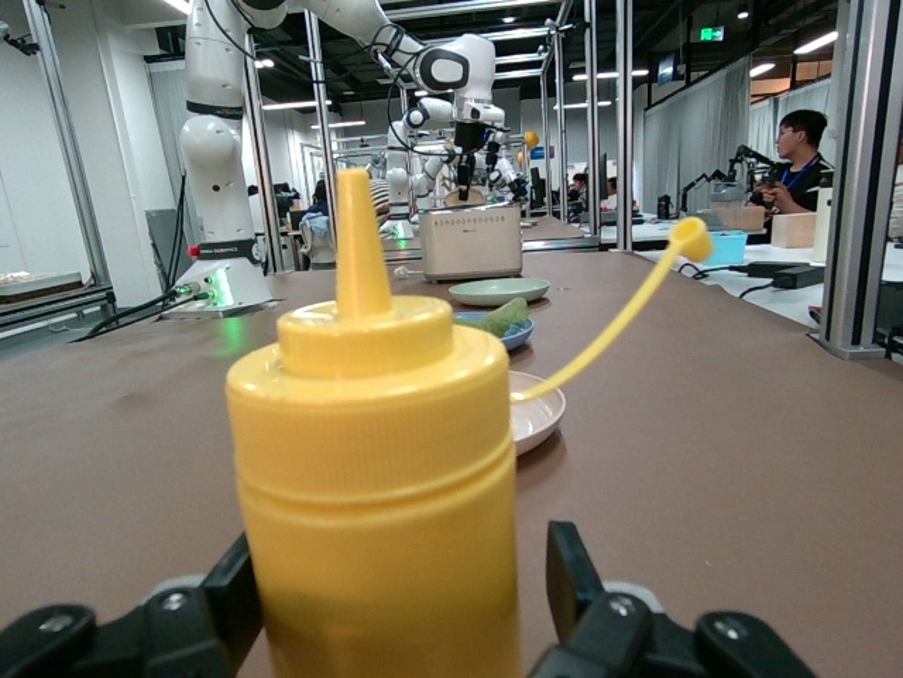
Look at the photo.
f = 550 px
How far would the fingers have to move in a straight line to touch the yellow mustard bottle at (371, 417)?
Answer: 0.09 m
